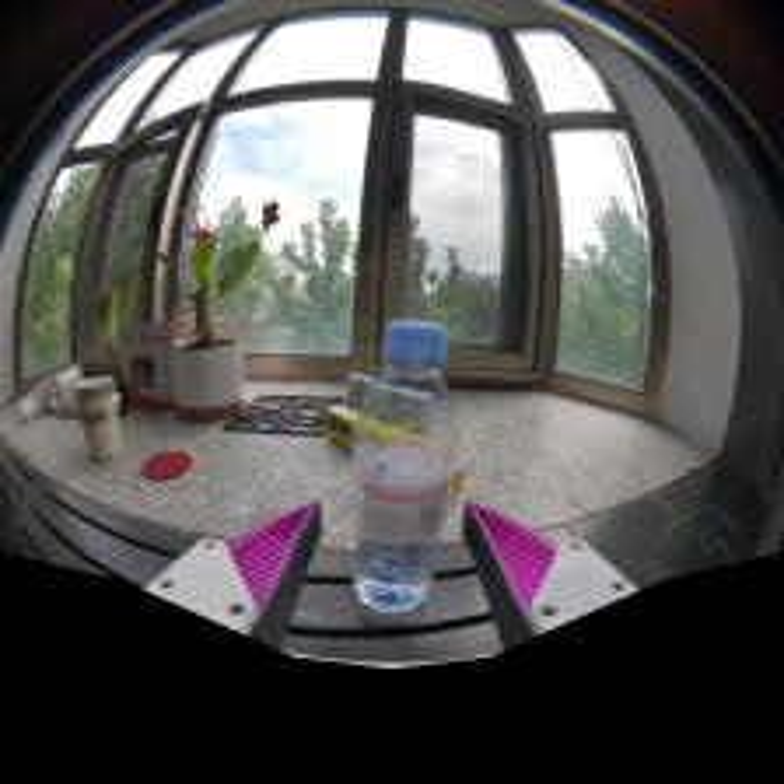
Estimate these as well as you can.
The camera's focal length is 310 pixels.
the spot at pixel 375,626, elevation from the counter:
0 millimeters
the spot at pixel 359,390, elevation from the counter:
62 millimeters
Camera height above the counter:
219 millimeters
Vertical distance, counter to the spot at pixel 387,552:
79 millimeters
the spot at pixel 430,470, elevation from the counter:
141 millimeters
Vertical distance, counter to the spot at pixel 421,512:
113 millimeters
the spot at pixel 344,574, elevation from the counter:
0 millimeters
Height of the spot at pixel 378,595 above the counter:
25 millimeters
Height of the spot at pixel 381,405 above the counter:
171 millimeters
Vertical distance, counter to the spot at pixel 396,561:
70 millimeters
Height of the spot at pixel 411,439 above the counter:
157 millimeters
